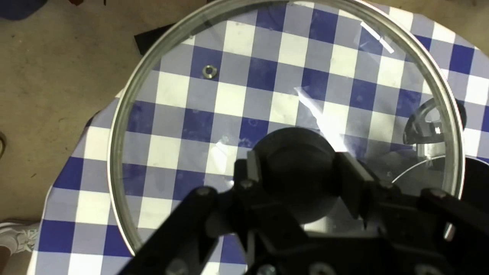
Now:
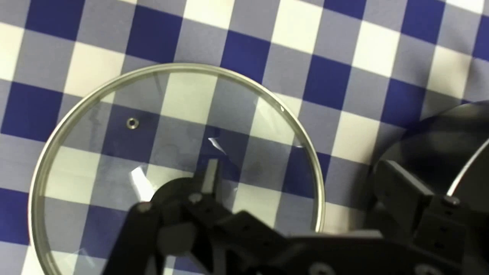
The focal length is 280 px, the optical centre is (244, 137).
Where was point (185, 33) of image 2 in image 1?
[217, 122]
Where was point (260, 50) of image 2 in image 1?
[264, 127]
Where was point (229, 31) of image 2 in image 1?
[244, 118]
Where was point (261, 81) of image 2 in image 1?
hidden
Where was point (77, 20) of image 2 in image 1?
[152, 122]
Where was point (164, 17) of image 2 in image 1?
[204, 114]
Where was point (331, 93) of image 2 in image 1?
hidden
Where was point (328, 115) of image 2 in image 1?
hidden
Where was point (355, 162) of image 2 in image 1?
hidden
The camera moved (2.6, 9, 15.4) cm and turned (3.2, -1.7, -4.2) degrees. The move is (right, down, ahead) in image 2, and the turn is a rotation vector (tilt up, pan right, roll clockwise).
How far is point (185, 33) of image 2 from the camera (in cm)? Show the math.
In image 1: (217, 122)
Lens distortion: small
Corrected for the turn = (217, 122) rotated by (-3.2, 1.7, 4.2) degrees = (226, 136)
Disparity in y = 136 - 33 = 103 px
Pixels from centre = 136 - 137 = -1 px
Depth = (focal length × move down - pixels from centre × move ahead) / disparity = (280 × 9 - (-1) × 15.4) / 103 = (2520 - (-15.4)) / 103 = 2535.4 / 103 = 24.6 cm
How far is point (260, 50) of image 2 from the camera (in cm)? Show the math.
In image 1: (264, 127)
Lens distortion: small
Corrected for the turn = (264, 127) rotated by (-3.2, 1.7, 4.2) degrees = (272, 144)
Disparity in y = 144 - 50 = 94 px
Pixels from centre = 144 - 137 = 7 px
Depth = (focal length × move down - pixels from centre × move ahead) / disparity = (280 × 9 - 7 × 15.4) / 94 = (2520 - 107.8) / 94 = 2412.2 / 94 = 25.7 cm
